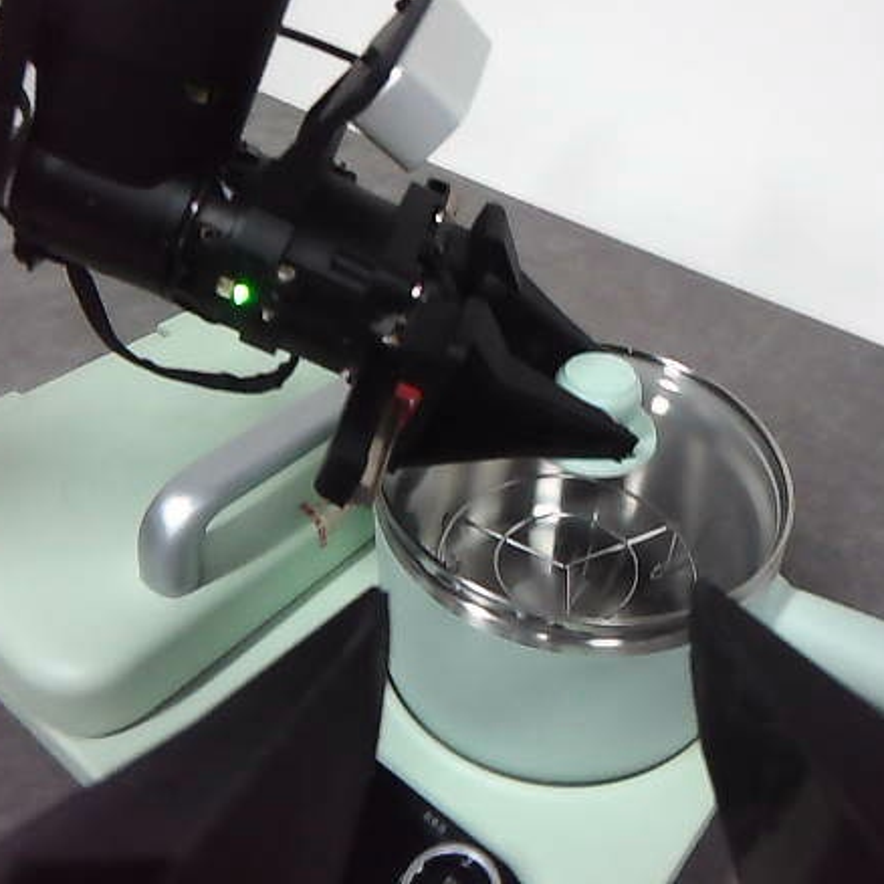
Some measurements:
Trimming the image upward from its lower edge, which of the steamer @ (x=541, y=691) or the lid @ (x=713, y=449) is the last to be trimmed off? The lid
If the steamer @ (x=541, y=691) were mistakenly moved to exactly where the lid @ (x=713, y=449) is, would it shift to the left or right? Right
